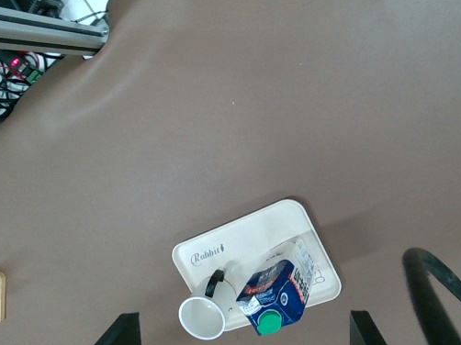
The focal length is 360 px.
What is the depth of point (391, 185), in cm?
60.5
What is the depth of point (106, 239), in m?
0.784
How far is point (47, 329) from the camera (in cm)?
92.0
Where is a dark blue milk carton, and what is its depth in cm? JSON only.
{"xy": [273, 298], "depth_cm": 47.5}
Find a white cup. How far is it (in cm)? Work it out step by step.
Location: (204, 312)
Edges: (187, 331), (231, 287)
Size in pixels = √((231 − 187)² + (331 − 287)²) = 62 px
True size ≈ 11.7 cm
Distance from the camera = focal length × true size ÷ size in pixels = 360 × 11.7 ÷ 62 = 67.9 cm
